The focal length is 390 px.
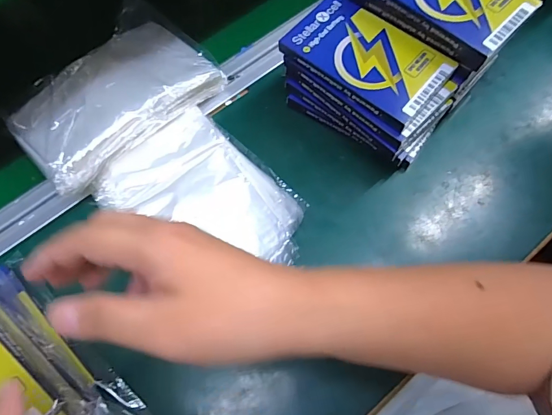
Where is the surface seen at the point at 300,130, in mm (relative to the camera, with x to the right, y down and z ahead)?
(24, -77, 390)

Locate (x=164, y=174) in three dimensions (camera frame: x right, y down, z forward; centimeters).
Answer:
(-10.0, -2.9, 35.2)

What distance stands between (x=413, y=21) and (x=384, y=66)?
4.3cm

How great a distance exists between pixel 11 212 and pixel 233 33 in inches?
11.88

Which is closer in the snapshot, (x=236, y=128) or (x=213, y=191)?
(x=213, y=191)

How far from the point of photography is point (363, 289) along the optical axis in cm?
20.3

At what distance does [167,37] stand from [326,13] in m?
0.164

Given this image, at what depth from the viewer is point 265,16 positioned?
0.471 metres

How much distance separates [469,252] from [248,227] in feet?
0.621

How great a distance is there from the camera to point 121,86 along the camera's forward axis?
1.181 feet

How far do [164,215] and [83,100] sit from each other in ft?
0.435

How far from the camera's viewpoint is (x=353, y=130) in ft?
1.164

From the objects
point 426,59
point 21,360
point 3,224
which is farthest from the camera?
point 3,224

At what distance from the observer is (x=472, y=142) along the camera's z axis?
374mm

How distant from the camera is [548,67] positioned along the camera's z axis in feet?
1.298

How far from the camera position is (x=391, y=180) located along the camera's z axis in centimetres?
36.1

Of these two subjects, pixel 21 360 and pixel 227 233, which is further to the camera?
pixel 227 233

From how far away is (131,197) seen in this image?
34.1 centimetres

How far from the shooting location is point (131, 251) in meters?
0.176

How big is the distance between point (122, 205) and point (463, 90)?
0.320m

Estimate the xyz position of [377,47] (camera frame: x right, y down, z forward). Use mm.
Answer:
(87, -137, 337)

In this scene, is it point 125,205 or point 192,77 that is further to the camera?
point 192,77

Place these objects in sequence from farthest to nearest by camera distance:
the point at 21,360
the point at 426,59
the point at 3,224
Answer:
the point at 3,224 → the point at 426,59 → the point at 21,360
